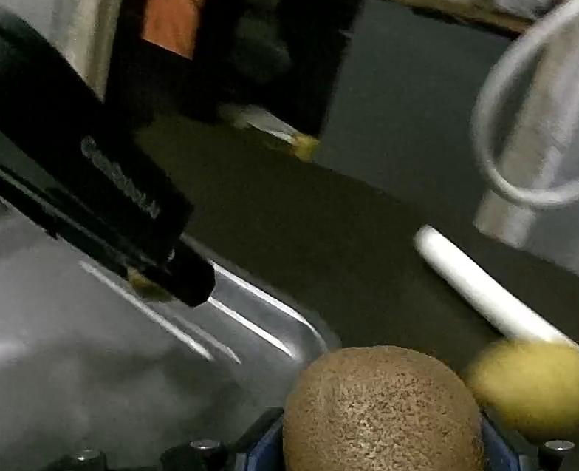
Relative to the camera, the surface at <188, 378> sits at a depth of 0.246 m.
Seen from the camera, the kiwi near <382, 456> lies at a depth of 0.113 m.
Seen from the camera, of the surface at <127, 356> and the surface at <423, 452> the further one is the surface at <127, 356>.
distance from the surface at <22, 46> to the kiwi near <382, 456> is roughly 0.111 m
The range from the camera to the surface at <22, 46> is 0.091 m.
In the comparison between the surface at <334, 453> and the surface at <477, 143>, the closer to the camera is the surface at <334, 453>.
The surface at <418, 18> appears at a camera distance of 0.999 m.
